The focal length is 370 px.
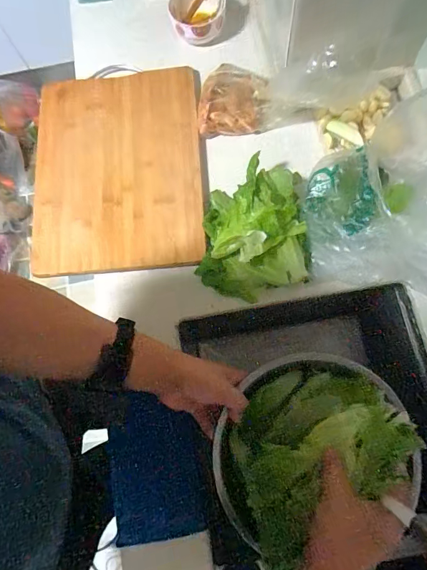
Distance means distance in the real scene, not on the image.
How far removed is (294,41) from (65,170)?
441mm

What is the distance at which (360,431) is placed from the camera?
422 mm

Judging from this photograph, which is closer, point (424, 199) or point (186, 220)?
point (424, 199)

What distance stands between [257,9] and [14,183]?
1314mm

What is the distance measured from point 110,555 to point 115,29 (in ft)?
4.00

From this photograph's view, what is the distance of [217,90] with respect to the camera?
2.082ft

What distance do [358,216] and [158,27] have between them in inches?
27.21

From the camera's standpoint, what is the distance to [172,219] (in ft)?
2.03

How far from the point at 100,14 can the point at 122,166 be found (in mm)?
455

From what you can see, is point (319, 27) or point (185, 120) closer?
point (319, 27)

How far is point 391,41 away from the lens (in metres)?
0.60

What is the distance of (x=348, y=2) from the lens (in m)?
0.54

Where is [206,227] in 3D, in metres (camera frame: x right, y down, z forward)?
(-0.011, -0.094, 0.609)

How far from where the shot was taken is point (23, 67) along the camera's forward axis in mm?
1604

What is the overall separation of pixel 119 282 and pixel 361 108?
1.668 ft

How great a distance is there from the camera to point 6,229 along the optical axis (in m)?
1.51

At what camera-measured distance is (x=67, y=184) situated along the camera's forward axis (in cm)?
66.3

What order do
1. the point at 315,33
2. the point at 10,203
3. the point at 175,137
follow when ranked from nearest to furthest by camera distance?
1. the point at 315,33
2. the point at 175,137
3. the point at 10,203

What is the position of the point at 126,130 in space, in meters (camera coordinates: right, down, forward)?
(-0.160, -0.283, 0.679)

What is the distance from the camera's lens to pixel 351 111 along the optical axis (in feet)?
2.08

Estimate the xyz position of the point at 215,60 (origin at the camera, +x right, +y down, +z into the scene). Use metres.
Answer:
(0.005, -0.461, 0.765)

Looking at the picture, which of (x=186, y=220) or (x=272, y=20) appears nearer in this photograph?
(x=186, y=220)

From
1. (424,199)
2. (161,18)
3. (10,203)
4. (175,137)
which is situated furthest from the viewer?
(10,203)
